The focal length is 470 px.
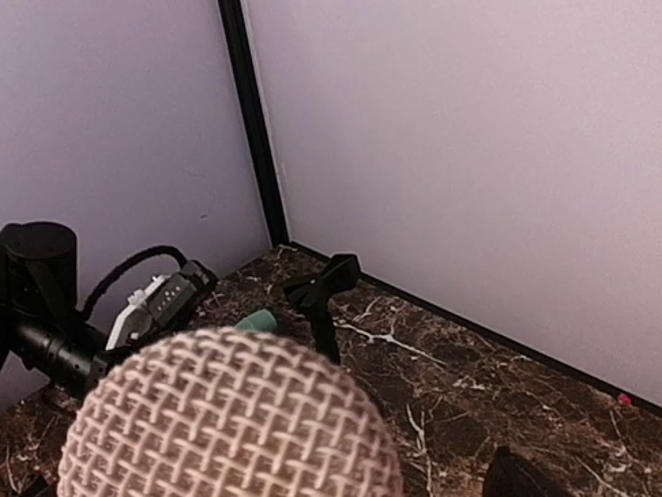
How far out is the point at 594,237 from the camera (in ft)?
1.641

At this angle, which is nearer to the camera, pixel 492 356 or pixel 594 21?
pixel 594 21

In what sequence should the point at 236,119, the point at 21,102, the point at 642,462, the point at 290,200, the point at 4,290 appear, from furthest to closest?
the point at 290,200 > the point at 236,119 > the point at 21,102 > the point at 642,462 > the point at 4,290

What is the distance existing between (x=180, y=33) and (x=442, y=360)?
68.3 centimetres

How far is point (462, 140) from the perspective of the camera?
1.907 feet

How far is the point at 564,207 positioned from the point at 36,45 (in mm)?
769

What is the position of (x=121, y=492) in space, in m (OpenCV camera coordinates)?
(-0.031, 0.037, 0.059)

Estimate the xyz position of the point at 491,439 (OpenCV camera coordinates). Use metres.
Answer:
(0.196, 0.230, 0.513)

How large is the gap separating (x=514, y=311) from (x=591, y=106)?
318 mm

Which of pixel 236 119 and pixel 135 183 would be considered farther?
pixel 236 119

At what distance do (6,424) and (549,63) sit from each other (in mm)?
918

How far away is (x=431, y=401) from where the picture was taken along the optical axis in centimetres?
57.8

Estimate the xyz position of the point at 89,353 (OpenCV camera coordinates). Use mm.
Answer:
(-183, 80, 315)

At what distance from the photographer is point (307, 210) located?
2.986ft

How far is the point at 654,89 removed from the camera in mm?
373

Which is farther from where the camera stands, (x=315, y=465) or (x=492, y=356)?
(x=492, y=356)

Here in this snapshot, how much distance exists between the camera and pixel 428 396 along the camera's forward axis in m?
0.584

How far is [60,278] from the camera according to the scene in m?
0.307

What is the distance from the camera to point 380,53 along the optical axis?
1.985 feet

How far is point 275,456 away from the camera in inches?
2.53

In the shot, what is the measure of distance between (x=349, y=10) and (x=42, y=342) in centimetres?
56.5

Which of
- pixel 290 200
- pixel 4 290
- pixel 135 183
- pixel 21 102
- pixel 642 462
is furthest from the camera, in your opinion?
pixel 290 200

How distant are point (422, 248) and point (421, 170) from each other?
13.2 cm
